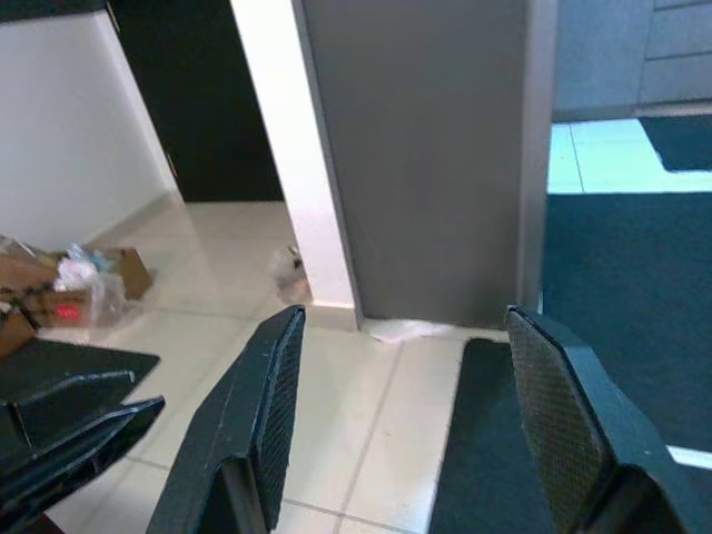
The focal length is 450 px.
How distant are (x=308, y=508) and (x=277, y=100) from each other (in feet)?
2.897

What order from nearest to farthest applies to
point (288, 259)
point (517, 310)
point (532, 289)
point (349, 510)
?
point (517, 310)
point (349, 510)
point (532, 289)
point (288, 259)

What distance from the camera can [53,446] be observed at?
169mm

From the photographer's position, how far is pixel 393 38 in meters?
0.899

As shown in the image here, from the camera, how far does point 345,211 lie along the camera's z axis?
1.173 metres

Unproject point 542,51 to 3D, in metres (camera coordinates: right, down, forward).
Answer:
(0.347, -0.397, 0.841)

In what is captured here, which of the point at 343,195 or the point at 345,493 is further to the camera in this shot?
the point at 343,195

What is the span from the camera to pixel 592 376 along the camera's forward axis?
0.078 m

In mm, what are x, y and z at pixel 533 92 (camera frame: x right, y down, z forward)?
(345, -334, 878)

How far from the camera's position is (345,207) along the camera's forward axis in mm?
1164

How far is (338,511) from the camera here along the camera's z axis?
0.900 m

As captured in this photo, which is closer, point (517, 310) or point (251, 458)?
point (251, 458)

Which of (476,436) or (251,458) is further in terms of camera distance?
(476,436)

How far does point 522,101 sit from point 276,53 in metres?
0.524

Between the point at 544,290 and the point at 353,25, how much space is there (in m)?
0.901

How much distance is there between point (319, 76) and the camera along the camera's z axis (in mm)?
990

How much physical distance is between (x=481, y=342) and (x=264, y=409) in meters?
1.205

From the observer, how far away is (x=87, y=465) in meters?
0.178

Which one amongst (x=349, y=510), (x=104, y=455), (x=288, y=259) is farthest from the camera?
(x=288, y=259)

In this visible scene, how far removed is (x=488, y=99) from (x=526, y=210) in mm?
263

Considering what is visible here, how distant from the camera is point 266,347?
0.287 feet

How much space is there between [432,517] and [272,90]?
953 millimetres

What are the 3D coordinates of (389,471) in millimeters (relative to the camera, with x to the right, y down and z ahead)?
(70, 436, 951)
